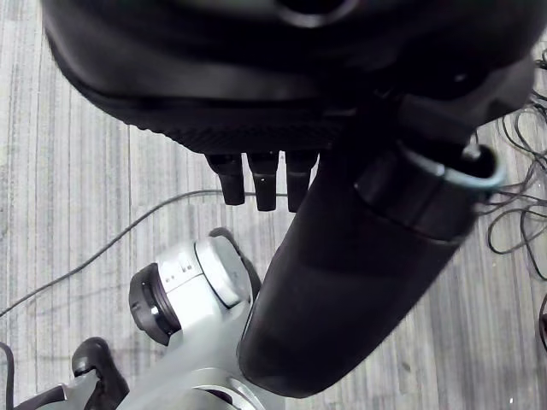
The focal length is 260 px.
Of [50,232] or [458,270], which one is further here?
[458,270]

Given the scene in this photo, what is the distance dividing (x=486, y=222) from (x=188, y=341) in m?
0.834

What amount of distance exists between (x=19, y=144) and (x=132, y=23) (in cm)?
74.6

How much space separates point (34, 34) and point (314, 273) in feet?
2.825

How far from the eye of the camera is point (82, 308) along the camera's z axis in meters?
0.530

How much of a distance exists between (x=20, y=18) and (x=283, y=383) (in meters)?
0.911

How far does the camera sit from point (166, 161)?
582mm

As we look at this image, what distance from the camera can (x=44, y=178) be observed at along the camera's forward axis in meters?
0.540

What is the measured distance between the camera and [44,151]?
54.5cm

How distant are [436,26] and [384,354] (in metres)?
0.739

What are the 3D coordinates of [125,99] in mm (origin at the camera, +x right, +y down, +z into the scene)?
(-31, -23, 50)

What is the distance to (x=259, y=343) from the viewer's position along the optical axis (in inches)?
3.69

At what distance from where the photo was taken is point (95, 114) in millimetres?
566

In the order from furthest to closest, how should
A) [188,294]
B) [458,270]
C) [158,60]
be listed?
[458,270], [188,294], [158,60]

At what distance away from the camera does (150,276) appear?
0.255m

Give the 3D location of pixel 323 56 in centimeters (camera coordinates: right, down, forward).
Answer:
(0.6, -2.7, 4.3)

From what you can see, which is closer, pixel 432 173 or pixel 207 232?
pixel 432 173

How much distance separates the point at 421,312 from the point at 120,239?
2.428 ft

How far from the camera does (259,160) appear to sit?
0.392 feet

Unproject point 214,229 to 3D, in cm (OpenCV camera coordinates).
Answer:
(-16.6, 3.0, 58.7)

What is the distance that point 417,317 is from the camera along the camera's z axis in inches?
26.23

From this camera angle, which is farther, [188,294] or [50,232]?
[50,232]

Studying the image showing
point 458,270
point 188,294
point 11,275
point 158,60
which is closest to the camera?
point 158,60
